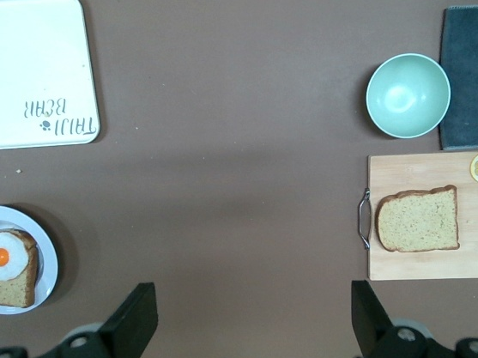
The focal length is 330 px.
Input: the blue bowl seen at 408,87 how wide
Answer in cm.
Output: 13.2 centimeters
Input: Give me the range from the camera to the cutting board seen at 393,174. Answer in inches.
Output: 23.3 inches
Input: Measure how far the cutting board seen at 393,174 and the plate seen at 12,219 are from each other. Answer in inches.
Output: 28.1 inches
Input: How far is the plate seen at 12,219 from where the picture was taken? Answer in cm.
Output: 62.1 centimeters
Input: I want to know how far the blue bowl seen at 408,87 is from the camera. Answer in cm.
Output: 56.6 centimeters
